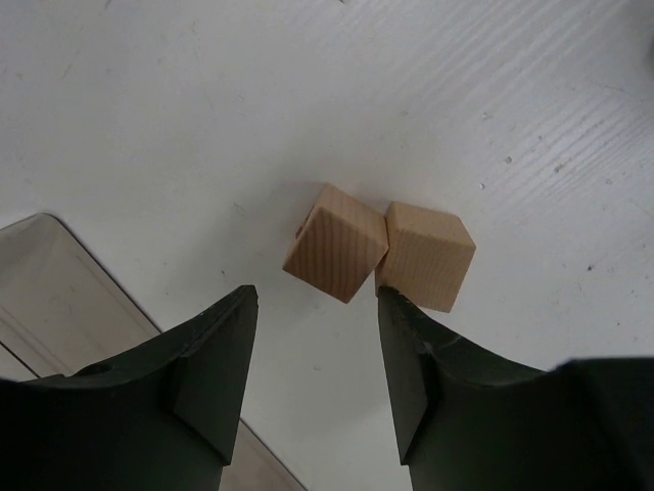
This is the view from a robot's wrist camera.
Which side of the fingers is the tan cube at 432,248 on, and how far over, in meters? 0.042 m to the right
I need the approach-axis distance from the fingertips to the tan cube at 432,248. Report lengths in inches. 0.3 in
